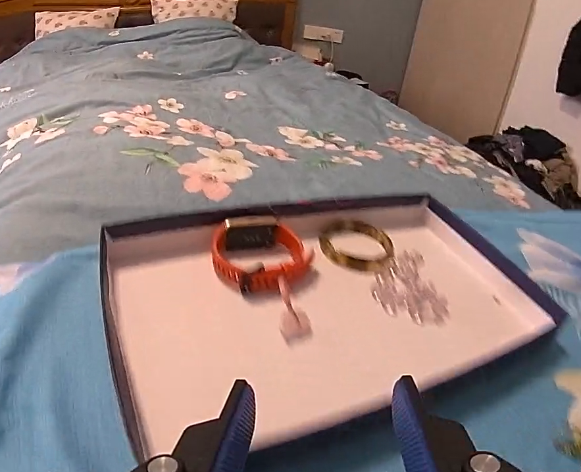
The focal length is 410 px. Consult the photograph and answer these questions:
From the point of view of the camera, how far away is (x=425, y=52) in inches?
92.64

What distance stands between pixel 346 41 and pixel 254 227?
2.405 m

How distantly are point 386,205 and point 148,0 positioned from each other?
2.013 metres

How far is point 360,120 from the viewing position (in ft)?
3.467

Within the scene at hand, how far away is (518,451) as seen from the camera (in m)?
0.181

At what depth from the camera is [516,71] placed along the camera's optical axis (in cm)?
173.6

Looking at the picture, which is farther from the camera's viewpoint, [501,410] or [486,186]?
[486,186]

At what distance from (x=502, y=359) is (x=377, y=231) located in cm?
16.3

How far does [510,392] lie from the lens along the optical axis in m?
0.220

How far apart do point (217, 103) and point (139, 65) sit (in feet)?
1.637

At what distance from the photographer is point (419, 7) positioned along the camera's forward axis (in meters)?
2.323

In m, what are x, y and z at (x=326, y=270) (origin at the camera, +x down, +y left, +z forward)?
(0.026, -0.027, 0.303)

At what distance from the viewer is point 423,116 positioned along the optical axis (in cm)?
246.6

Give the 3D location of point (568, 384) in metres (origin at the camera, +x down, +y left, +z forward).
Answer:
(0.102, -0.201, 0.228)

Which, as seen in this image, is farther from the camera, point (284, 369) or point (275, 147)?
point (275, 147)

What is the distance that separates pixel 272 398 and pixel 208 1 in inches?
80.82

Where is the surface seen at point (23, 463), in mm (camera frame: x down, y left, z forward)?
(102, 131, 139)

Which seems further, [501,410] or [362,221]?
[362,221]

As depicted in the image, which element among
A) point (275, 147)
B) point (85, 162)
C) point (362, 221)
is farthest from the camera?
point (275, 147)

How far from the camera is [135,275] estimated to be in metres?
0.270

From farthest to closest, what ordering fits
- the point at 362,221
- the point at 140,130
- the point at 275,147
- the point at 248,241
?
the point at 275,147
the point at 140,130
the point at 362,221
the point at 248,241

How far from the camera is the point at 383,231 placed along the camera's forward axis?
370mm

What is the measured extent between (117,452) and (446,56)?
2570mm
